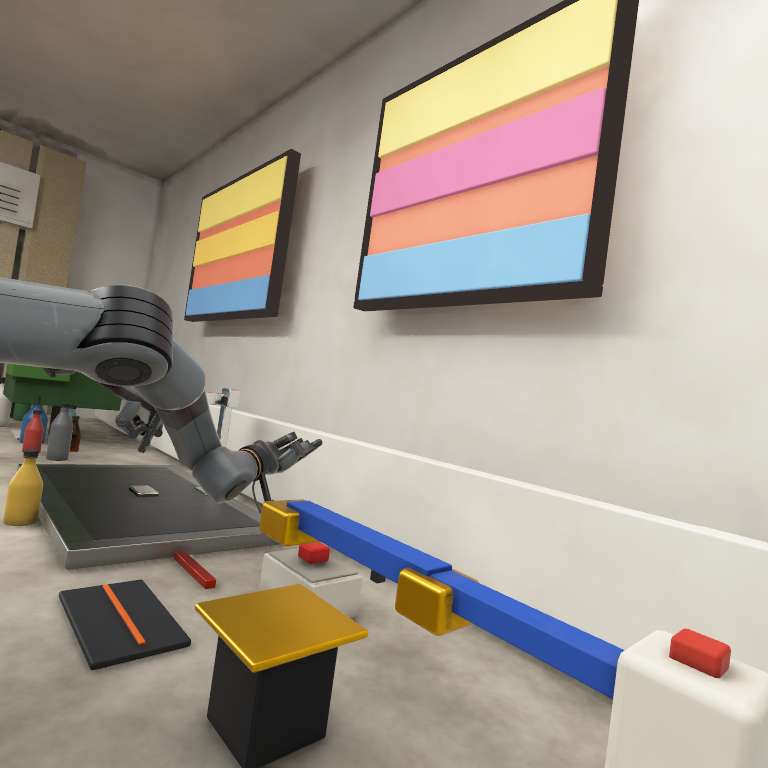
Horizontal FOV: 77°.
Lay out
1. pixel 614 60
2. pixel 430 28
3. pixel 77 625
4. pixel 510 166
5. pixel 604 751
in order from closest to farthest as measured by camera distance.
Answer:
pixel 604 751
pixel 77 625
pixel 614 60
pixel 510 166
pixel 430 28

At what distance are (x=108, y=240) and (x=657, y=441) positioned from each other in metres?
4.395

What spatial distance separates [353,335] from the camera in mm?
2062

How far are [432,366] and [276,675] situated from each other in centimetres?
126.4

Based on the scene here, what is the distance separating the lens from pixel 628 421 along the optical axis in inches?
47.54

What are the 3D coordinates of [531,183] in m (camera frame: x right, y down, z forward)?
(0.406, -0.552, 1.329)

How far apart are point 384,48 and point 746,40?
4.915 feet

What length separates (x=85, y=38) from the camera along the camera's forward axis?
99.56 inches

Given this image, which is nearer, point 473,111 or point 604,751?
point 604,751

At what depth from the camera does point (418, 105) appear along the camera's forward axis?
1.690 metres

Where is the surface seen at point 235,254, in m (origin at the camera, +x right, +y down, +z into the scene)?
(-0.819, -0.714, 2.662)

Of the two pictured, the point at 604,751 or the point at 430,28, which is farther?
the point at 430,28

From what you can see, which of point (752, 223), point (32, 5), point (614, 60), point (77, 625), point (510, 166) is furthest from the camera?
point (32, 5)

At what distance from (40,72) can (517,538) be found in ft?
12.250

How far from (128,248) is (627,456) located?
433.1 cm

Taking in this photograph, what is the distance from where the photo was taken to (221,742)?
57.1 centimetres

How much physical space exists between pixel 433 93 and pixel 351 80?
877 mm

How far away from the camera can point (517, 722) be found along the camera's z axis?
26.95 inches

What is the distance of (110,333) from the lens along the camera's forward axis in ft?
1.570

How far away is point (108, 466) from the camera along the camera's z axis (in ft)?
5.838

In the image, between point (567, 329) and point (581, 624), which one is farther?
point (567, 329)

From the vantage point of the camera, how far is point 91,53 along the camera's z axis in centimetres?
264.7

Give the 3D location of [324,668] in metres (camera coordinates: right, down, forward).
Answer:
(-0.073, 0.348, 0.590)
